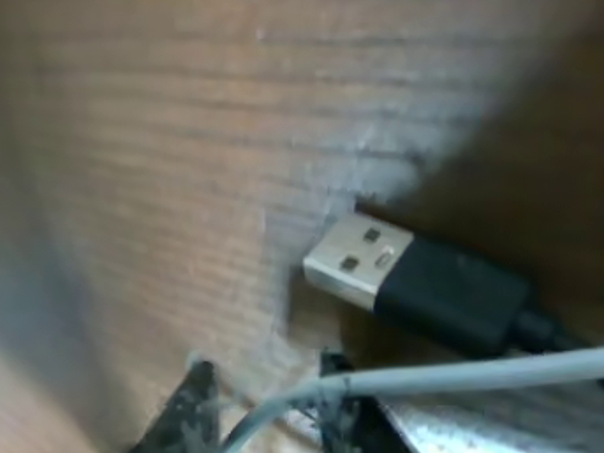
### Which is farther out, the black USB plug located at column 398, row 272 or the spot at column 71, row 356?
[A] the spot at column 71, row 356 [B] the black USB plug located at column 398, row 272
A

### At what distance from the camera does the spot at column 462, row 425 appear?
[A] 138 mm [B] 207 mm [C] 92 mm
C

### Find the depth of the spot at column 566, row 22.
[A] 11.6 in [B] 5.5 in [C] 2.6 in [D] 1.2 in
C

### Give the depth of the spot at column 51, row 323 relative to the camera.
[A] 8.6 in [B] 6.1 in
B

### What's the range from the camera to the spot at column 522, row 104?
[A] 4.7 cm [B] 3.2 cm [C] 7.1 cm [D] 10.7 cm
C

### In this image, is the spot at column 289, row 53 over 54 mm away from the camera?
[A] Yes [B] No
A

